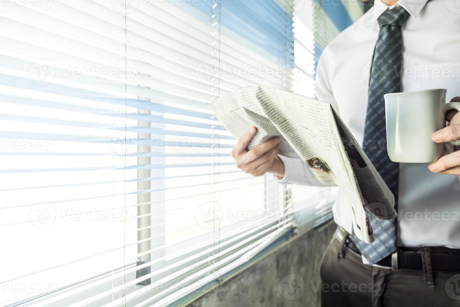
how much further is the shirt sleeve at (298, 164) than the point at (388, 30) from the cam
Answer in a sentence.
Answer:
That's about 137 mm.
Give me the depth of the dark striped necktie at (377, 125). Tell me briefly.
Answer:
About 606 mm.
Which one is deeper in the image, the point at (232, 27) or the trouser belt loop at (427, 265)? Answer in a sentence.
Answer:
It would be the point at (232, 27).
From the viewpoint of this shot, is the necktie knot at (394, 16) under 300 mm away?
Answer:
no
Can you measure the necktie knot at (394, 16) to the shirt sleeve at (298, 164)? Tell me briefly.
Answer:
Roughly 327 mm in a straight line.
